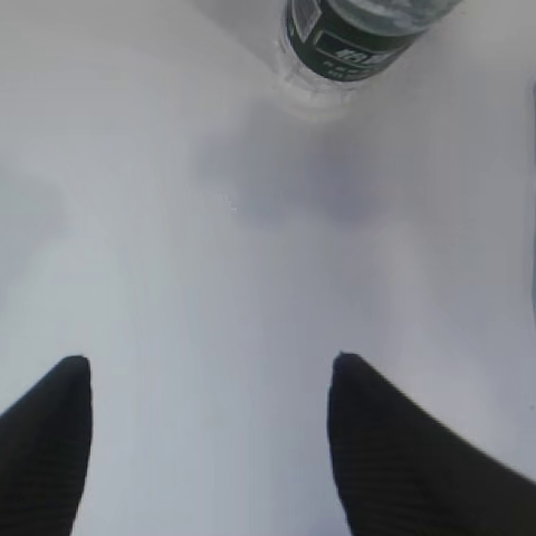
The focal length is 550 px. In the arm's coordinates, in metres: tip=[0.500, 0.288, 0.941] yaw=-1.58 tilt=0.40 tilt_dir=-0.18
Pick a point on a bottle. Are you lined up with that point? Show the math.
Bottle: pixel (337, 44)
Going straight down, the gripper lands at: (184, 321)
Error right in the picture ≈ 0.057 m
Error up in the picture ≈ 0.116 m
Picture right, in the arm's axes = (cos(yaw), sin(yaw)) = (cos(-1.58), sin(-1.58)) = (-0.009, -1.000)
Picture up, in the arm's axes = (-sin(yaw), cos(yaw)) = (1.000, -0.009)
Move = error right · picture right + error up · picture up = 0.057 · (-0.009, -1.000) + 0.116 · (1.000, -0.009) = (0.115, -0.058) m
Goal = tip + move = (0.500, 0.288) + (0.115, -0.058) = (0.615, 0.230) m
Distance to move = √(0.115² + (-0.058)²) = 0.129 m
Lined up (within 0.02 m)? 0.129 ≥ 0.02, so no
